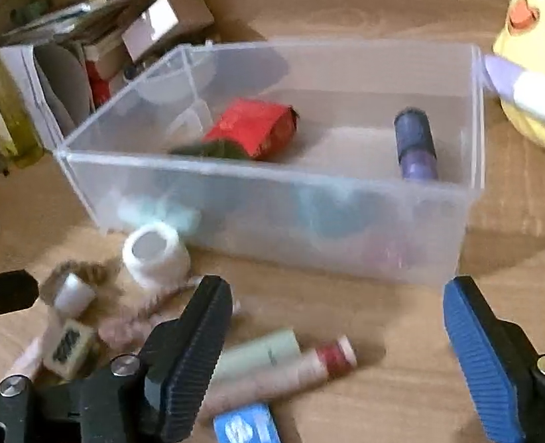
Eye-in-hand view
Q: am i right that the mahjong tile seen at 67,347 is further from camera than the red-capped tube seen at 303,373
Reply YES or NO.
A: YES
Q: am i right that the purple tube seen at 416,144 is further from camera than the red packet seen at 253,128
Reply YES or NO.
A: NO
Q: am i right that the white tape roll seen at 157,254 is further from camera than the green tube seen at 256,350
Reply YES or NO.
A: YES
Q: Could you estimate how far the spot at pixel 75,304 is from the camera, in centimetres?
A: 23.6 cm
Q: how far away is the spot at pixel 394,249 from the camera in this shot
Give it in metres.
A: 0.193 m
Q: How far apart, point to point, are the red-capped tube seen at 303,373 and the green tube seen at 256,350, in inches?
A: 1.0 in
